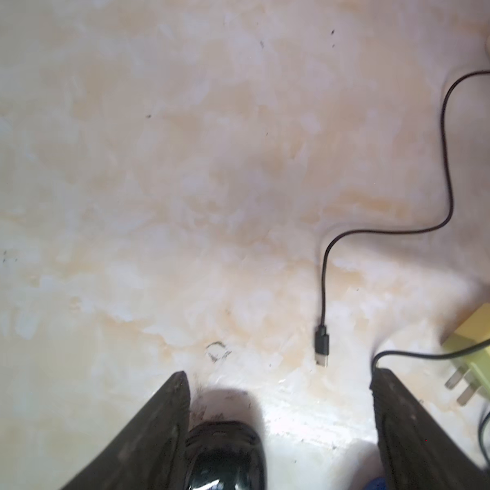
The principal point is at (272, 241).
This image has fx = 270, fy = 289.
<question>What is the camera-relative position of the glossy black rounded electric shaver, in meters, with the axes x right, y up, z backward?</question>
<answer>(-0.029, -0.107, -0.143)</answer>
<question>Suppose the fingertips of the gripper sit at the origin. Along the camera axes, x right, y up, z backward, where is the free connector, in meters?</question>
<answer>(0.030, -0.016, -0.084)</answer>
